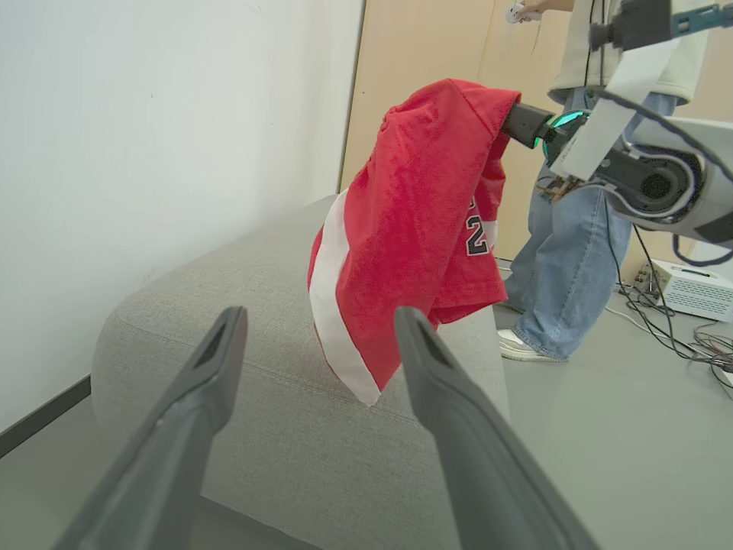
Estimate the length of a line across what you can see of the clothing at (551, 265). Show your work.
Real size ≈ 28.9 cm
Edges: (517, 255), (613, 284)
Apparent size = √((613 - 517)² + (284 - 255)²) = 100 px
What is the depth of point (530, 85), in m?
1.617
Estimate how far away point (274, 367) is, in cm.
43.1
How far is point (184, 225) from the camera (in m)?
0.974
